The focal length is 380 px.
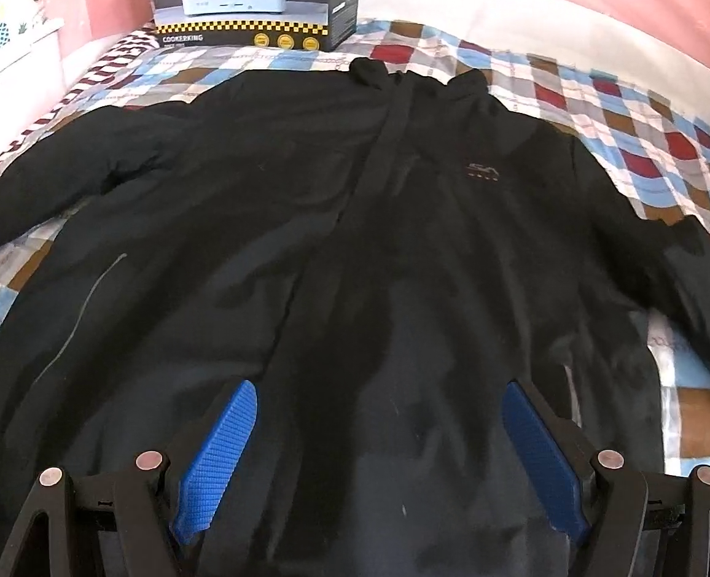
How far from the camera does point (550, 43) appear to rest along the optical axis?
0.620 metres

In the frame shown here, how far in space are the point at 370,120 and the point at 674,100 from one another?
0.810 metres

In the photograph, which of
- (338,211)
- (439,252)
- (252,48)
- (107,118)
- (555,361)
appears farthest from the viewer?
(252,48)

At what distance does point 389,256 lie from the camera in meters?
0.268

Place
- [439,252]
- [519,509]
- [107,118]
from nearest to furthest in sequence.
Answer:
[519,509]
[439,252]
[107,118]

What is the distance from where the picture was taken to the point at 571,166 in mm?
346

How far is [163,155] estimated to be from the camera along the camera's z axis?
33.0cm

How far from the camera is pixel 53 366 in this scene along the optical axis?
198mm

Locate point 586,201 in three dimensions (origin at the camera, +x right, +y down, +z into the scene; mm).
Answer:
(229, -87, 319)

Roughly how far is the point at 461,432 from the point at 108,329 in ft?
0.756

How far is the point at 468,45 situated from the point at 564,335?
68.8cm

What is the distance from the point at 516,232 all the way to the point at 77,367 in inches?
13.86

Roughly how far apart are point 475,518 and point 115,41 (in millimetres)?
1434

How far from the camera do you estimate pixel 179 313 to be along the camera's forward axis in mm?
212

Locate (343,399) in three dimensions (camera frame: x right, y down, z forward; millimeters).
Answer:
(-6, 56, 188)

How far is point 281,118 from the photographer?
0.383 metres

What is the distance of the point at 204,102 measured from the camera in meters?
0.402

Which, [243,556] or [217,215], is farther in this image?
[217,215]

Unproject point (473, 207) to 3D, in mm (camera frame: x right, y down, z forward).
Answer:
(104, -72, 317)

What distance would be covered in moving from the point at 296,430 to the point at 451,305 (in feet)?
0.410

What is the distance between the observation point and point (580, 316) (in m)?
0.247

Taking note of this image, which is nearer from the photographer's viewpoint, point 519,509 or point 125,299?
point 519,509

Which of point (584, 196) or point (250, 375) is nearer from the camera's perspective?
point (250, 375)
